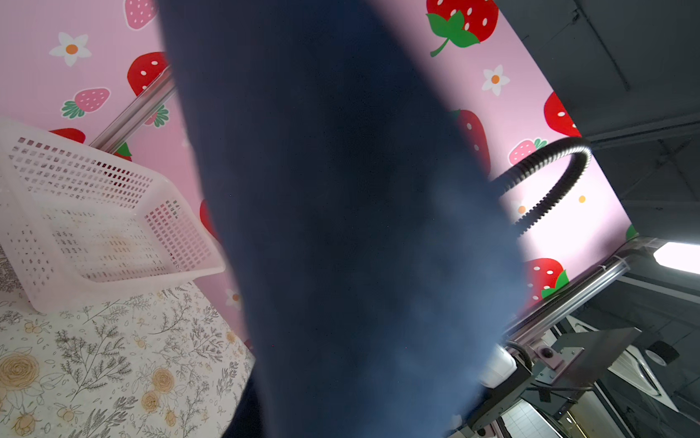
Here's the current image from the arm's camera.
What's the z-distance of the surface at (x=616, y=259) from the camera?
Around 76.1 centimetres.
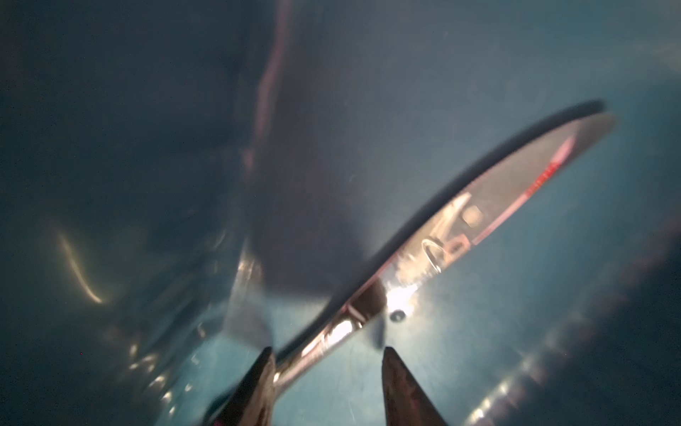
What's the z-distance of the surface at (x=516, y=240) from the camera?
Around 8.2 centimetres.
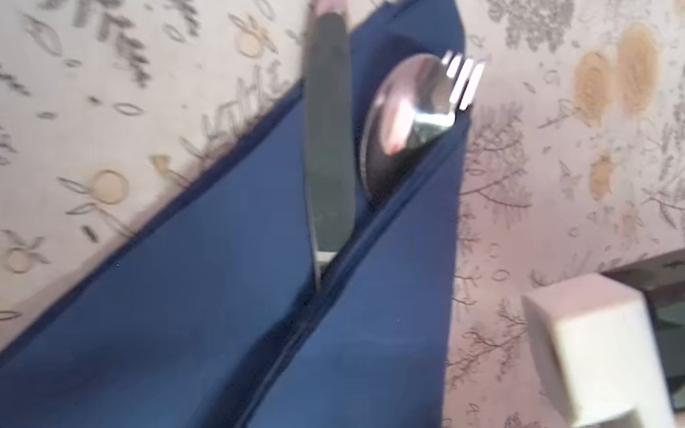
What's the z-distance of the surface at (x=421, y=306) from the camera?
Around 17.5 centimetres.
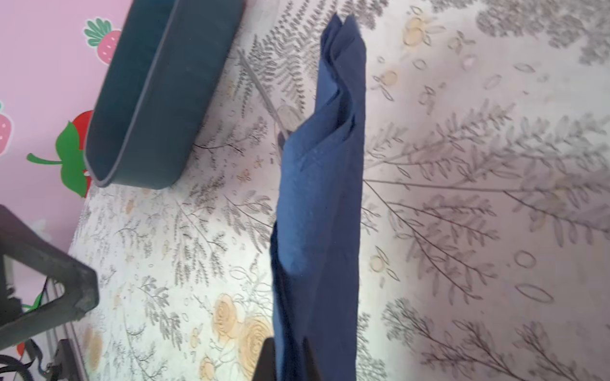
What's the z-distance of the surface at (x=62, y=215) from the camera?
Around 59.3 centimetres.
